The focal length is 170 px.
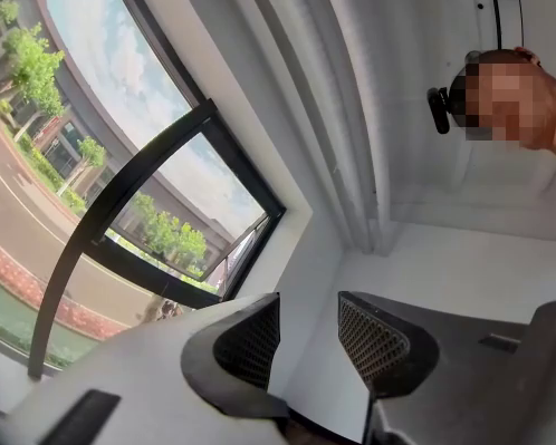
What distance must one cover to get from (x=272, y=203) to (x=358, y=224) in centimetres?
67.7

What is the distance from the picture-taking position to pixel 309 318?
139.0 centimetres

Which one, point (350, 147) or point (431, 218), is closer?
point (350, 147)

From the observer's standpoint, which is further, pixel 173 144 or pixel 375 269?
pixel 375 269

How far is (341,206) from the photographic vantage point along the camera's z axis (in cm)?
107.0

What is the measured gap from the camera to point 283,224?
1232 mm

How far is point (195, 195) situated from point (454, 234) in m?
2.367

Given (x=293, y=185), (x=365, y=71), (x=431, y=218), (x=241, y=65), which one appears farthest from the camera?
(x=431, y=218)

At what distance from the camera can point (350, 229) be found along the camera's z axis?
129.1 cm

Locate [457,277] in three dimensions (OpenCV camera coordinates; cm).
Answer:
(163.0, 55.5, 100.8)

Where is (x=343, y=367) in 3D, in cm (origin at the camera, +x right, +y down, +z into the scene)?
(51.5, 129.6, 115.9)

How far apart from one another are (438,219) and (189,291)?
2438 millimetres

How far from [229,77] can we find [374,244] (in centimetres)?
168.1

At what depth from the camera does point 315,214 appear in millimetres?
1188

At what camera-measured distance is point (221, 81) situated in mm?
606

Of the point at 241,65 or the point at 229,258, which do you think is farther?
the point at 229,258

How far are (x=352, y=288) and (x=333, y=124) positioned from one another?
1525 millimetres

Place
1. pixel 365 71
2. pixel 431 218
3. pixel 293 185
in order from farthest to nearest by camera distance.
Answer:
1. pixel 431 218
2. pixel 293 185
3. pixel 365 71

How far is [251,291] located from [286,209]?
647 mm

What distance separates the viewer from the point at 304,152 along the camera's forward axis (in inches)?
35.97

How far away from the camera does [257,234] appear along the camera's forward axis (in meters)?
1.225

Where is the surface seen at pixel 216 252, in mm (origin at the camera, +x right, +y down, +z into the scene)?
(-419, 203, 1129)

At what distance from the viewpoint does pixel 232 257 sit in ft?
3.960
